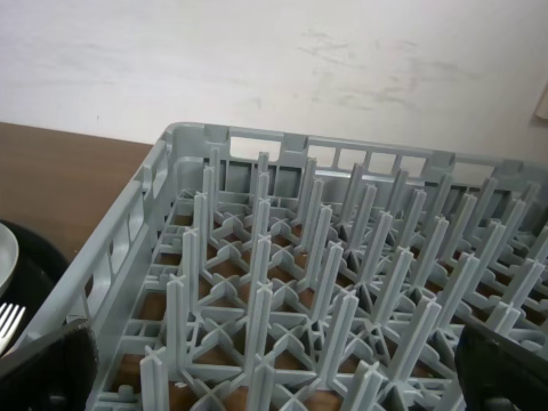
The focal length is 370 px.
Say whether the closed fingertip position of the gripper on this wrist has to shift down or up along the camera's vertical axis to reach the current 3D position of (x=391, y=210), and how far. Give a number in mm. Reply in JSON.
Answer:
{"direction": "up", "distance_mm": 28}

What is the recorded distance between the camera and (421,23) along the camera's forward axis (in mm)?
513

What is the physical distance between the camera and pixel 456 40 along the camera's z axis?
0.520m

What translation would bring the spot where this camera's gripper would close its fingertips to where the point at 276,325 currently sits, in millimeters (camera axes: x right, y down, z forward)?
(3, 61, 200)

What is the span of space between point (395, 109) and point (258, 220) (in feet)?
1.024

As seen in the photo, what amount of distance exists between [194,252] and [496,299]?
292 mm

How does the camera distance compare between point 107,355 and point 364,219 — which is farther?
point 364,219

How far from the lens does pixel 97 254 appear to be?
22.5 centimetres

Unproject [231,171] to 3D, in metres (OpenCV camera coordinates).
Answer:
(-0.053, -0.042, 0.464)

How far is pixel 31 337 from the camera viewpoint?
6.49 inches

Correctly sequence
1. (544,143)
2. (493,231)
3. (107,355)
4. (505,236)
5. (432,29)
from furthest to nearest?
1. (544,143)
2. (432,29)
3. (505,236)
4. (493,231)
5. (107,355)

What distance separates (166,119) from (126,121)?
69mm

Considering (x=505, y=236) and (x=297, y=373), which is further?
(x=505, y=236)

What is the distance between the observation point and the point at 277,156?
489mm

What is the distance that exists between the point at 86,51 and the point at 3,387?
24.31 inches

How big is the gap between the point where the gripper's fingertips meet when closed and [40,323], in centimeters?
13.5

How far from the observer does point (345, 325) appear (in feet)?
0.791

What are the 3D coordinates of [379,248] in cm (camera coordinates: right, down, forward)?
(10.1, 4.1, 35.4)

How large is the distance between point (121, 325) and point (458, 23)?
55.5cm

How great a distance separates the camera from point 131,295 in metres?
0.292

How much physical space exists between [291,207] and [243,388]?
253mm

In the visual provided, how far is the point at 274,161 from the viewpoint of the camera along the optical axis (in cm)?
47.1

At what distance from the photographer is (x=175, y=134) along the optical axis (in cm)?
42.1

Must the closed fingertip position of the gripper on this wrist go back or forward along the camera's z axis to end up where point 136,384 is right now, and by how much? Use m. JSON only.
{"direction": "forward", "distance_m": 0.155}

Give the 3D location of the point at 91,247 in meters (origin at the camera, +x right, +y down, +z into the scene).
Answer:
(-0.111, 0.025, 0.224)

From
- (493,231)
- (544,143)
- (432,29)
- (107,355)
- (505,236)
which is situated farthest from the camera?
(544,143)
